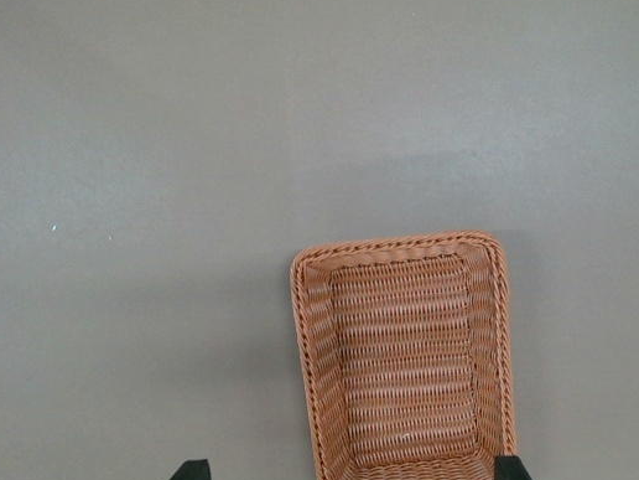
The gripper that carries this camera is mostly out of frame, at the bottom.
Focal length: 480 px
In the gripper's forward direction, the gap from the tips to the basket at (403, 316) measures 44.3 centimeters.
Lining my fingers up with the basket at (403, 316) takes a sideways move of 3.7 centimeters right.
